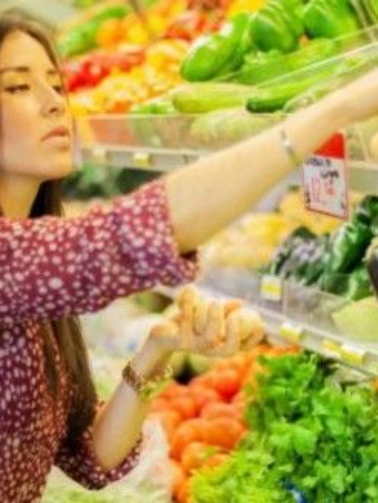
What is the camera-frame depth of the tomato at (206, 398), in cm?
341.2
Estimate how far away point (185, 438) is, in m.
3.22
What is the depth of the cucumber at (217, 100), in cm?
290.4
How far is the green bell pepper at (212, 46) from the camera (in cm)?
324.6
